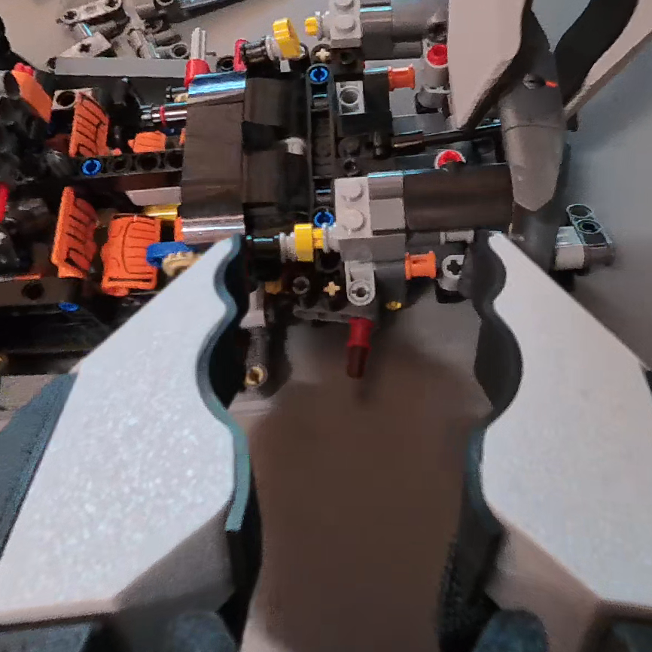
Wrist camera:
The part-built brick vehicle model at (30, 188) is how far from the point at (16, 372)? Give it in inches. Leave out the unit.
2.0
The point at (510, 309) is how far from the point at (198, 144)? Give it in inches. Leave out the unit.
3.8
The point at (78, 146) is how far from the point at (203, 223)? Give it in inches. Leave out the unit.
2.0
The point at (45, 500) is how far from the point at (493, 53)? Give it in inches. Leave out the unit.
4.8
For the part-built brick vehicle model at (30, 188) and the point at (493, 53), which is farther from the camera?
part-built brick vehicle model at (30, 188)
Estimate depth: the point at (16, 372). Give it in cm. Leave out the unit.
17.8
